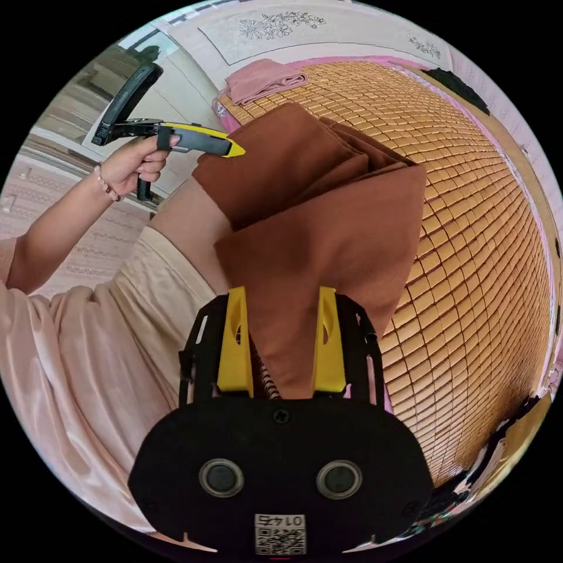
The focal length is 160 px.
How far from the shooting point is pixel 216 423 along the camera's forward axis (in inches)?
1.62

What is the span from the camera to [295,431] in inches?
1.59

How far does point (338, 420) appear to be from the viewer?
4.2cm

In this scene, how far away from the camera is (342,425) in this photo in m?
0.041

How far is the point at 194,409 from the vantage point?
0.146 feet

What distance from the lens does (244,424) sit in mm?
42

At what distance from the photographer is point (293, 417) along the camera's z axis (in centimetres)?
4.4
